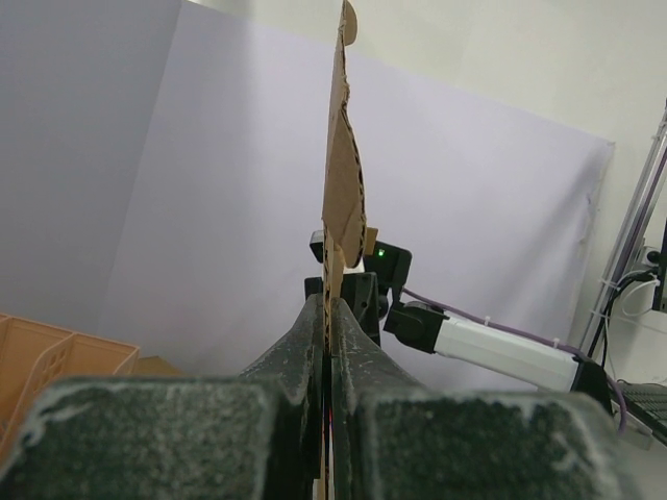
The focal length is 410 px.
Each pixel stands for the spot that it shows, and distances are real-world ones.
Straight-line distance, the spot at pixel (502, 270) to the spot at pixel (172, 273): 29 in.
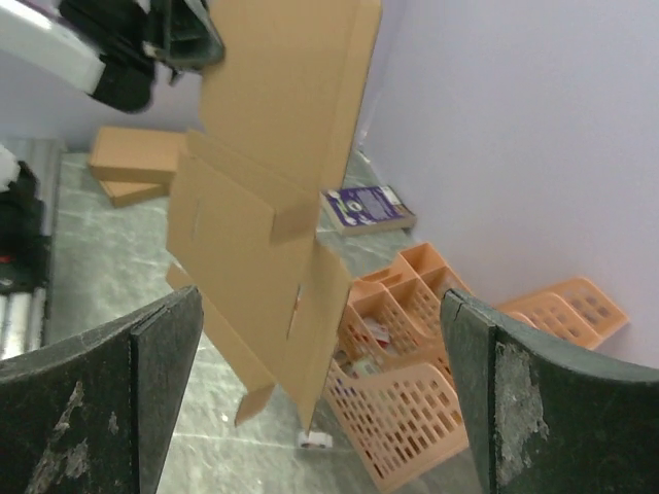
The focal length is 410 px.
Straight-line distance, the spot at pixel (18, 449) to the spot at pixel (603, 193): 26 in.
